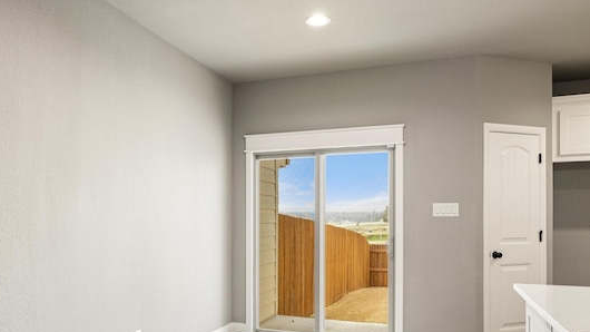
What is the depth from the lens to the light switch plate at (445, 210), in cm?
415.6
